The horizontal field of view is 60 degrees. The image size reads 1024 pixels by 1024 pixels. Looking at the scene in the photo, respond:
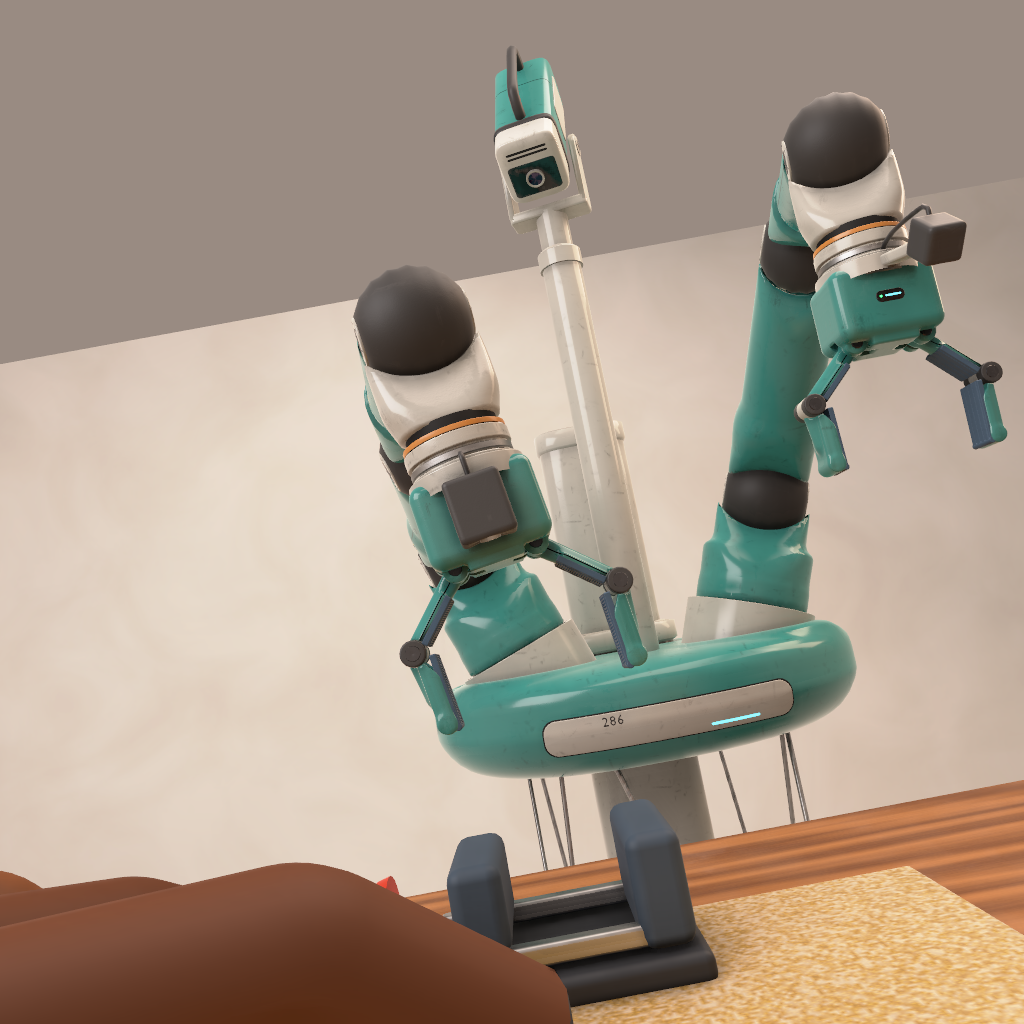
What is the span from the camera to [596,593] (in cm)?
130.2

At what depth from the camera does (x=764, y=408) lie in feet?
3.345

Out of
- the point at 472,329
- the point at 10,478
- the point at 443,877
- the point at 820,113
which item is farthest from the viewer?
the point at 10,478

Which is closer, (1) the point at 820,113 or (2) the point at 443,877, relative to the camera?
(1) the point at 820,113

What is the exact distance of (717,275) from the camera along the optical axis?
272.8 cm

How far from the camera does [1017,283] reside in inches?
106.71

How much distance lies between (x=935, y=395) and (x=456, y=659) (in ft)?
5.333

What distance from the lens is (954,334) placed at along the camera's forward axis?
8.831 feet

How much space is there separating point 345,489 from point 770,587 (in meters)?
1.794

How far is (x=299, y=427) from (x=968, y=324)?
2042 millimetres

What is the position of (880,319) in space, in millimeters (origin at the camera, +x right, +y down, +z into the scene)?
(246, -129, 597)

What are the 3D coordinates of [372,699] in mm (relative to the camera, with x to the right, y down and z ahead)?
(-402, 540, 2570)

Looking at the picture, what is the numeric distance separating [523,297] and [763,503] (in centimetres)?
178.0

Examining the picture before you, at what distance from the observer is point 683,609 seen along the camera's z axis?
8.503 ft

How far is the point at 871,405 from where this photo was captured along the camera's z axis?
266.6 cm

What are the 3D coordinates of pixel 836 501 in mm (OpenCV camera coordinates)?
(956, -31, 2628)

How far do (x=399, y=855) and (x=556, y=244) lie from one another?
1.918 meters

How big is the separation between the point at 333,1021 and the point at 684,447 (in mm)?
2486

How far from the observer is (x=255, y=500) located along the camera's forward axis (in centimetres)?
265.4

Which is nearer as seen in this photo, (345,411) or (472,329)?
(472,329)

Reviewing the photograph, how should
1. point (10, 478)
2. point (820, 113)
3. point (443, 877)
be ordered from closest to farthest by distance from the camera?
point (820, 113)
point (443, 877)
point (10, 478)

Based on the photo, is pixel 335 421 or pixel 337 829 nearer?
pixel 337 829

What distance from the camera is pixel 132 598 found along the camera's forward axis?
2.620m
